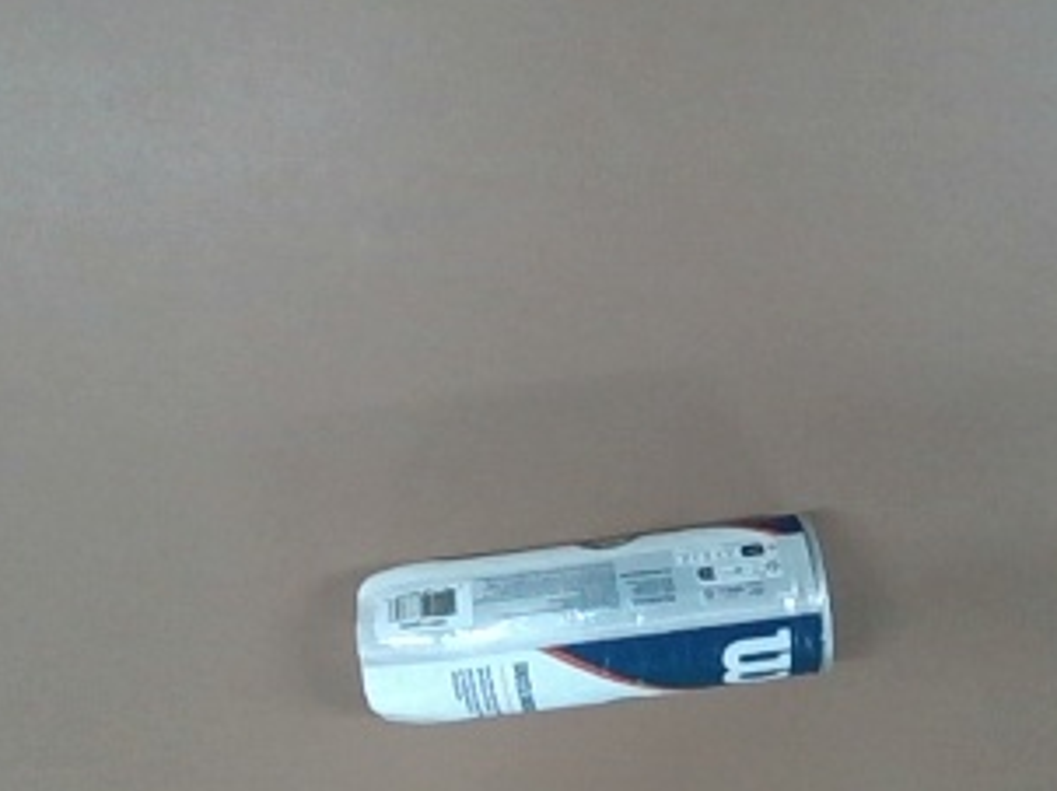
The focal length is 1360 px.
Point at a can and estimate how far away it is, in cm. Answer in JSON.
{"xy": [712, 603], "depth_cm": 59.2}
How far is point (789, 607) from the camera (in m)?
0.592
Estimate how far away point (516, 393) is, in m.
0.653
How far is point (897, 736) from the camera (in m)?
0.677
